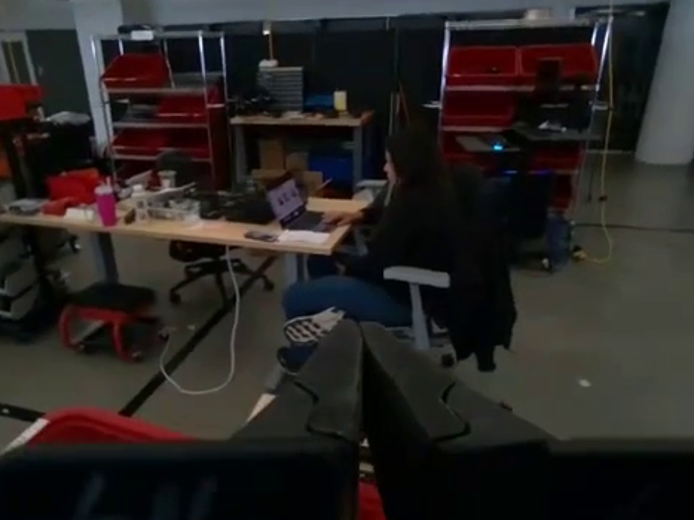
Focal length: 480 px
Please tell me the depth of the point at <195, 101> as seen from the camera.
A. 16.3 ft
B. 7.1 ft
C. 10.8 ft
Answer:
A
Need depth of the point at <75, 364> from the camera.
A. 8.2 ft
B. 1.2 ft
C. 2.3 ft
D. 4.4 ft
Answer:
A
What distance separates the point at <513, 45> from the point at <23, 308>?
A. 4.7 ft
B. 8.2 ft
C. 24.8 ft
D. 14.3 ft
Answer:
D
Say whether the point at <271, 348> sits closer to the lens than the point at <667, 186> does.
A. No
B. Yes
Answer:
B
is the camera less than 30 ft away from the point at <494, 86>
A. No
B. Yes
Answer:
B
